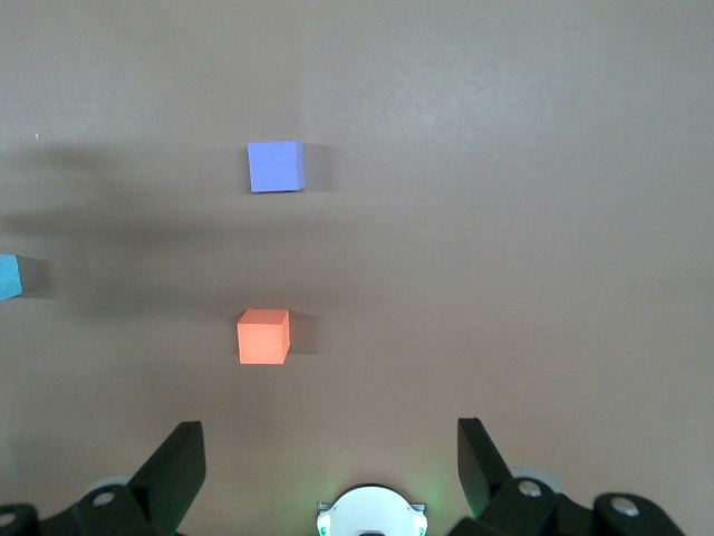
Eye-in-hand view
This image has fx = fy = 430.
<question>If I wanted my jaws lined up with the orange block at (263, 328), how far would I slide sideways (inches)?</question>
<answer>4.6 in left, more or less.</answer>
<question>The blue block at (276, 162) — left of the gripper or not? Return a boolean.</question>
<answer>True</answer>
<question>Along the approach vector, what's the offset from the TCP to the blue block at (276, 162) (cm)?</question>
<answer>Looks like 39.4 cm.</answer>
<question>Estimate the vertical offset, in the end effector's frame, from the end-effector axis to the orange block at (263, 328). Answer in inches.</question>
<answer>Move the gripper 2.8 in down.</answer>
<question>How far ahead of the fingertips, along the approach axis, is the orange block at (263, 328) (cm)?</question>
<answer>Roughly 42.6 cm.</answer>
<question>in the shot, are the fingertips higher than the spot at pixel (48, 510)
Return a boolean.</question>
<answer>True.</answer>
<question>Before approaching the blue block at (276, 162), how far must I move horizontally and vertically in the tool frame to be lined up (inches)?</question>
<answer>It's 3.5 in left and 5.9 in up in the gripper's frame.</answer>
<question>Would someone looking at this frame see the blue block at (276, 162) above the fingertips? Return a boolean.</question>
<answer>True.</answer>
